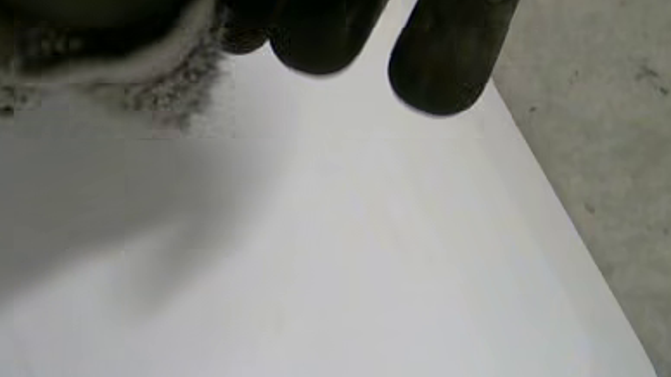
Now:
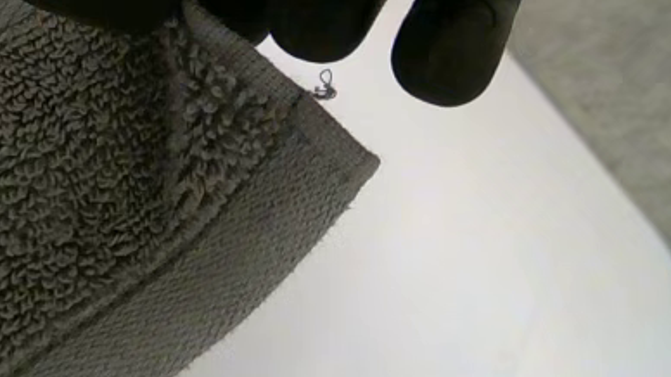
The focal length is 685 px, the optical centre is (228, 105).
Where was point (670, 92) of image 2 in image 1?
out of view
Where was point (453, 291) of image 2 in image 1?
[537, 354]
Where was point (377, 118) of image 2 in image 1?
[462, 165]
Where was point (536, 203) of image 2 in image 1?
[569, 287]
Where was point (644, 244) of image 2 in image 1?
[634, 352]
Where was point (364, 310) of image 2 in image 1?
[485, 353]
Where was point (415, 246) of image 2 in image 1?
[507, 300]
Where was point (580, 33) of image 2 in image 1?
[599, 135]
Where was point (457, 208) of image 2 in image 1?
[525, 272]
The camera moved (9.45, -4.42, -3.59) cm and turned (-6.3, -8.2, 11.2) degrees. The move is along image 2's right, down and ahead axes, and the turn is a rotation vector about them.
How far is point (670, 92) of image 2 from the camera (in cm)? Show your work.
Same point in image 1: out of view, so can't triangulate
Depth by eye ≈ 52.3 cm
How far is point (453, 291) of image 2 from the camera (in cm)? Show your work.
Same point in image 1: (537, 354)
Lens distortion: small
With the camera's turn undone = (537, 354) rotated by (6.3, 8.2, -11.2) degrees = (691, 212)
Disparity in x = 691 - 453 = 238 px
Pixels from centre = 691 - 228 = 463 px
Depth = (focal length × move right - pixels from centre × move ahead) / disparity = (685 × 9.45 - 463 × (-3.59)) / 238 = (6473.25 - (-1662.17)) / 238 = 8135.42 / 238 = 34.2 cm
